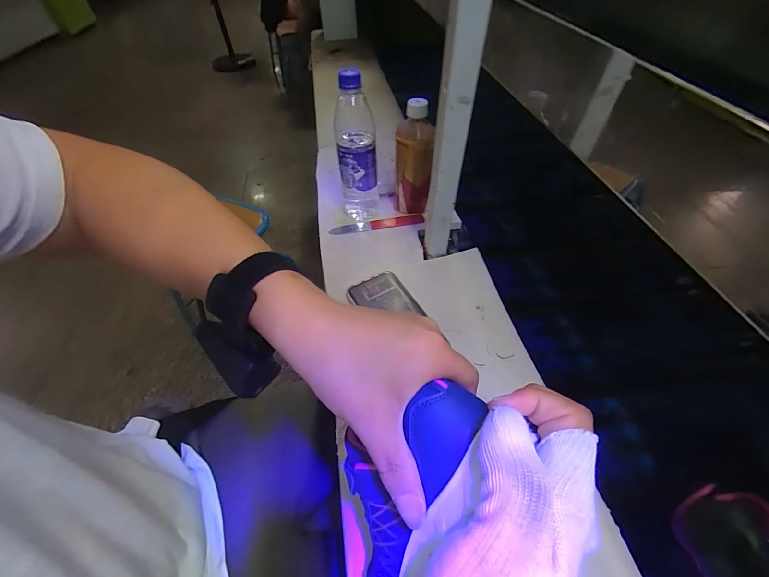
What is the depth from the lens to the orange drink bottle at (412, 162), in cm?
55.7
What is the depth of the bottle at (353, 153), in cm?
53.3
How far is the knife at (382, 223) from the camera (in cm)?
59.4
